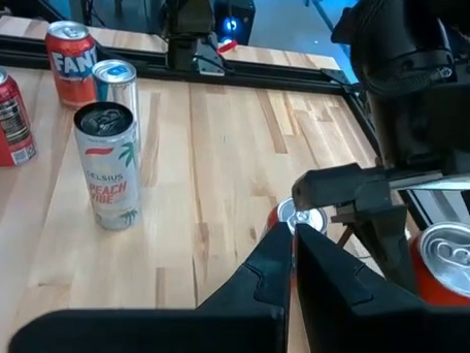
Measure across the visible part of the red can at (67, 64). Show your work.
Real span: about 6.5 cm
Endpoints: (51, 68), (96, 59)
Span in pixels = sqrt((96 - 51)^2 + (68 - 59)^2) = 46 px
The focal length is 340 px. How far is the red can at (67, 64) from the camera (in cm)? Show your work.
Distance = focal length * real span / span in pixels = 340 * 6.5 / 46 = 48.0 cm
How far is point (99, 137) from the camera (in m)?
0.316
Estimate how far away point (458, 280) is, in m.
0.195
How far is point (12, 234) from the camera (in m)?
0.388
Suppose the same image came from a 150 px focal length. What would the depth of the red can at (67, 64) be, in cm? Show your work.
Distance = focal length * real span / span in pixels = 150 * 6.5 / 46 = 21.2 cm
